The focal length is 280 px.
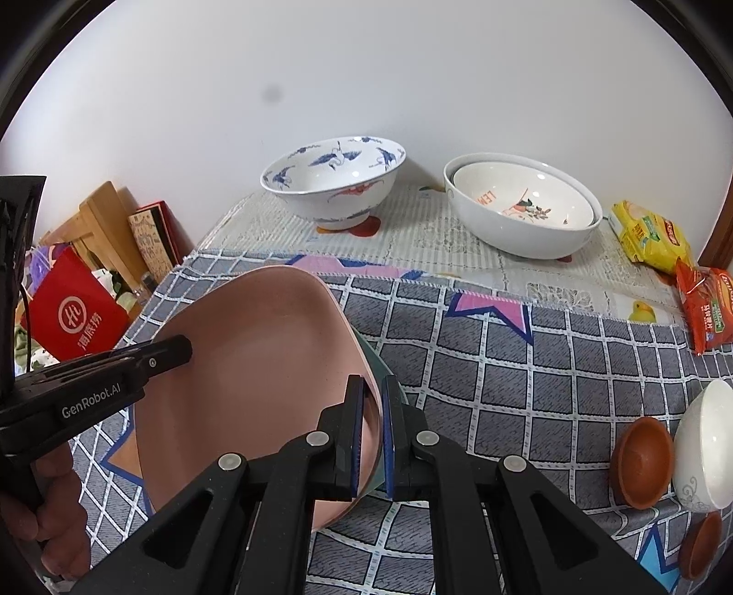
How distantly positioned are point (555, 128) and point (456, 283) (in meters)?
0.300

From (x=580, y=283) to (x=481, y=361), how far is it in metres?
0.156

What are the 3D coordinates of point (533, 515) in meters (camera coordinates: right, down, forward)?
(0.037, 0.046, 0.044)

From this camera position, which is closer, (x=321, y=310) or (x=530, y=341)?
(x=321, y=310)

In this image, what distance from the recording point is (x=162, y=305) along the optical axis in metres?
0.291

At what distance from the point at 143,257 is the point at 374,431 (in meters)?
0.848

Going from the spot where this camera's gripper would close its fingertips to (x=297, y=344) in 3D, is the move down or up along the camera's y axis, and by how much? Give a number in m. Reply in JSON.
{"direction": "up", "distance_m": 0.019}

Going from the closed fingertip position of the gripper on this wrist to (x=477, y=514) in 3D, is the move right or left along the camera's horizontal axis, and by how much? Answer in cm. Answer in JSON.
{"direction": "right", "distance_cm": 2.2}

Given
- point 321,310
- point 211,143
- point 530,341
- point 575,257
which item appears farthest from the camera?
point 211,143

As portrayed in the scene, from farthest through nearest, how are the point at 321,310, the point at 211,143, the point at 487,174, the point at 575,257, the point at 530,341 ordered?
the point at 211,143, the point at 487,174, the point at 575,257, the point at 530,341, the point at 321,310

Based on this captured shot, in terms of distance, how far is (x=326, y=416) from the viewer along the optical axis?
89 mm

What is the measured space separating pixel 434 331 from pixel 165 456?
0.215m

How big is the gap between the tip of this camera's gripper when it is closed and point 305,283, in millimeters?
69

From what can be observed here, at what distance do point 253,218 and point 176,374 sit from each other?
0.314m

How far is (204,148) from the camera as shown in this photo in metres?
0.413

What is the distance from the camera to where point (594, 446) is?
0.148 m

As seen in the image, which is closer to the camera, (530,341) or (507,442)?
(507,442)

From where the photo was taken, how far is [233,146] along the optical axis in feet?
1.332

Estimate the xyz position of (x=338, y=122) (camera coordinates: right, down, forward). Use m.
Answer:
(-0.051, -0.286, 0.355)

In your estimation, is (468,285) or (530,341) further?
(468,285)

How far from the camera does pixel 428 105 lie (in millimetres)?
310

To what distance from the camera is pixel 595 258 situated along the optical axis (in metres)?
0.273

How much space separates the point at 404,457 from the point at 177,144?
0.661m

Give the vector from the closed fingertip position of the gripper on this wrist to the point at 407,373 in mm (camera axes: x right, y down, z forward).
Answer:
(25, 9, 79)

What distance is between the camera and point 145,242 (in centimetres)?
56.1

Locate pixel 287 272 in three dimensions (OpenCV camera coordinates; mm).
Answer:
(-49, -23, 156)

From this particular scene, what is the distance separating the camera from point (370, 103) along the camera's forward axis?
0.324m
